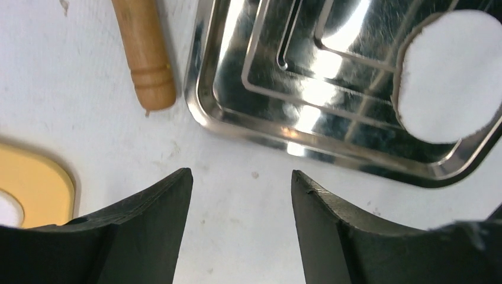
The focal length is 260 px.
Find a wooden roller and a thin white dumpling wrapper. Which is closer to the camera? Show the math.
Wooden roller: pixel (138, 20), depth ~ 16.3 cm
Thin white dumpling wrapper: pixel (450, 88), depth ~ 20.4 cm
Compare the depths: 16.3 < 20.4
Answer: wooden roller
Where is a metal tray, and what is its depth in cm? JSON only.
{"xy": [292, 68], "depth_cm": 20.0}
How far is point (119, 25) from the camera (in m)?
0.166
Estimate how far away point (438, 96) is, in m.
0.207
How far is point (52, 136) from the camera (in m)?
0.226
